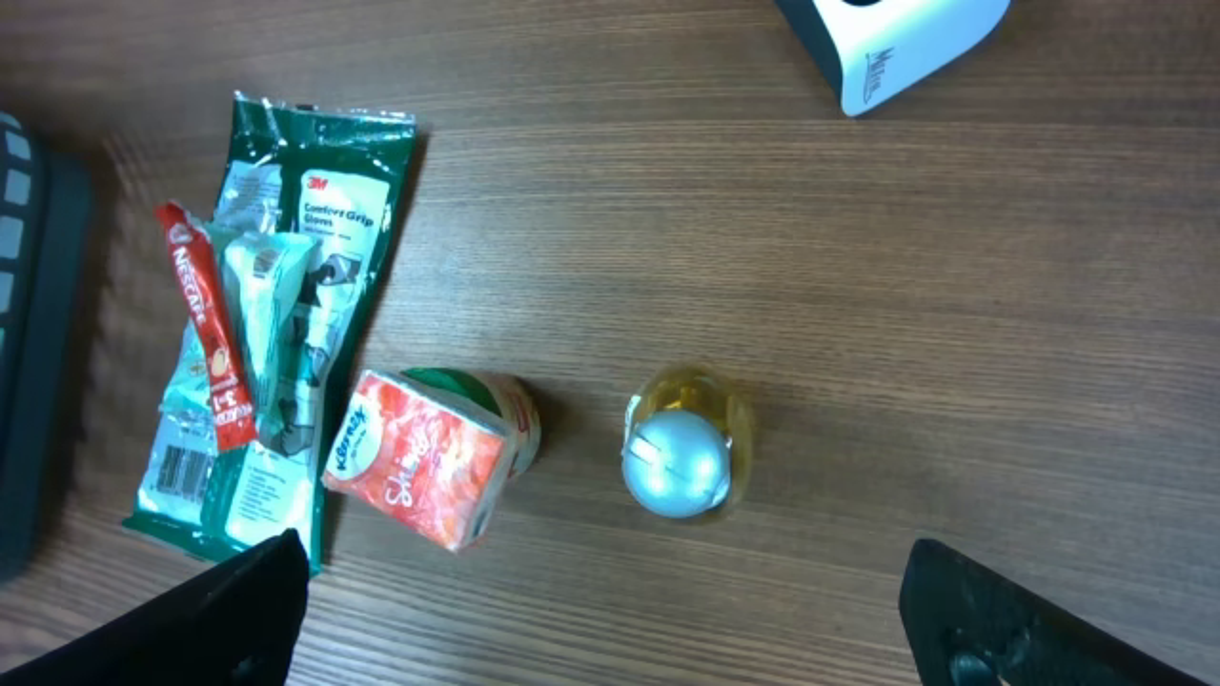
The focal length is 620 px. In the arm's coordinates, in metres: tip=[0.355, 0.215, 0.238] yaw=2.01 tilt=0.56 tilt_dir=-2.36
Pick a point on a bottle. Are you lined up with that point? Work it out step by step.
Bottle: pixel (689, 437)
Where the gripper would land: (665, 491)
Gap right in the picture ≈ 0.007 m
Gap up in the picture ≈ 0.015 m
Picture right, in the arm's axes = (cos(yaw), sin(yaw)) = (cos(2.01), sin(2.01)) = (-0.425, 0.905)
Picture up, in the arm's axes = (-sin(yaw), cos(yaw)) = (-0.905, -0.425)
Move = gap right × picture right + gap up × picture up = 0.007 × (-0.425, 0.905) + 0.015 × (-0.905, -0.425) = (-0.017, 0.000) m
Goal = tip + move = (0.355, 0.215) + (-0.017, 0.000) = (0.338, 0.215) m
Length of the move = √((-0.017)² + 0.000²) = 0.017 m
Lined up (within 0.02 m)? 0.017 < 0.02, so yes
